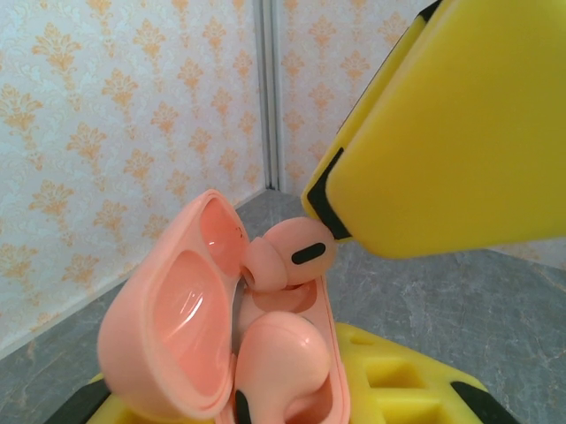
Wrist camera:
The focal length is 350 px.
(1) Quick check: width of the pink earbud at (295,252)?
a. 1.5 centimeters
b. 2.7 centimeters
Solution: a
(2) how long is the pink earbud at (295,252)
Measure in centimeters.
Solution: 2.3 centimeters
(3) Could you tell me how far apart the pink earbud at (295,252) and the lid-open salmon-pink plastic case at (168,359) really are?
a. 15.0 centimeters
b. 30.9 centimeters
c. 3.6 centimeters
d. 7.3 centimeters
Solution: c
(4) I want to know how far the pink earbud at (295,252) is from the camera.
a. 16.8 centimeters
b. 3.6 centimeters
c. 36.2 centimeters
d. 7.8 centimeters
Solution: d
